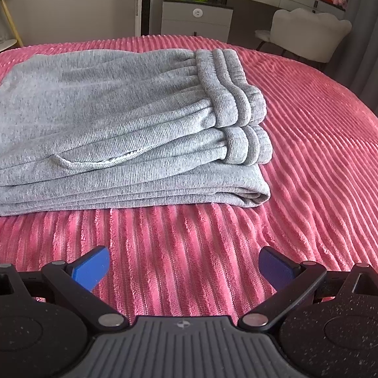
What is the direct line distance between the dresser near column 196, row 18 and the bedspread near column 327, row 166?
Roughly 130.6cm.
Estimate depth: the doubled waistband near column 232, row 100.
Roughly 20.1cm.
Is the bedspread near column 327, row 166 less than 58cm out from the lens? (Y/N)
Y.
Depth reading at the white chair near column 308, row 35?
Roughly 103.0cm.
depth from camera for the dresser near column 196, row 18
Roughly 117.0cm.
